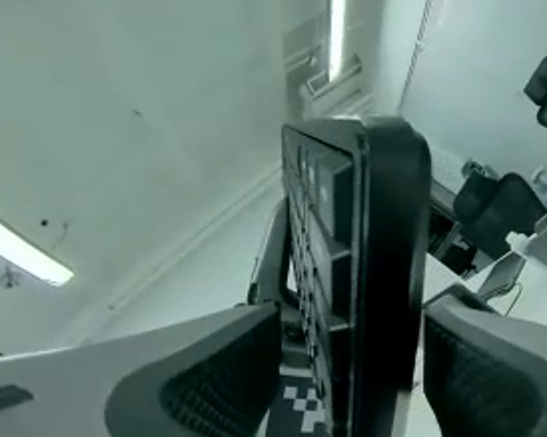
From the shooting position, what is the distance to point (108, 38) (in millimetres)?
1927

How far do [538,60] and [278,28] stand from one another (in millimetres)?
2561

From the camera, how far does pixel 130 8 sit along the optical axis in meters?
1.86

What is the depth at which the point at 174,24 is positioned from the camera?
2.13m

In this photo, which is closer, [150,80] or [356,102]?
[150,80]

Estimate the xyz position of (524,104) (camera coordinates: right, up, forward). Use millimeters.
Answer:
(2415, 1040, 2124)

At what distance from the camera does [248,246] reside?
3.57 meters

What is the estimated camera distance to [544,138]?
2.17 metres

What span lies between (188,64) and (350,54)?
2130mm

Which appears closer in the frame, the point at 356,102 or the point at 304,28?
the point at 304,28

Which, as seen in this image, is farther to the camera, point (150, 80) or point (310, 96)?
point (310, 96)

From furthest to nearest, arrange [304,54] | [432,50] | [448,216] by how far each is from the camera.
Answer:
[448,216], [304,54], [432,50]

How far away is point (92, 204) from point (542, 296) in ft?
10.68

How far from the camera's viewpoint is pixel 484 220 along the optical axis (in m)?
1.51

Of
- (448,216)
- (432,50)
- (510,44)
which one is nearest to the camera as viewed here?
(510,44)

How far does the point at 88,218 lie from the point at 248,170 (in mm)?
1856

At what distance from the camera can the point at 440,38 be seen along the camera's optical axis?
2.38 meters

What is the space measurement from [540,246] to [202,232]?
352.1 cm

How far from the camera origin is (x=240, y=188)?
12.632ft

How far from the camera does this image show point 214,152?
3281 mm

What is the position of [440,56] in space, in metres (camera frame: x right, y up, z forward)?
(1.731, 1.694, 2.536)

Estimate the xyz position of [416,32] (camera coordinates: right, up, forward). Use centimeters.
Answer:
(148.2, 198.1, 256.3)

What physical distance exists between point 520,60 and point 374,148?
3149 millimetres
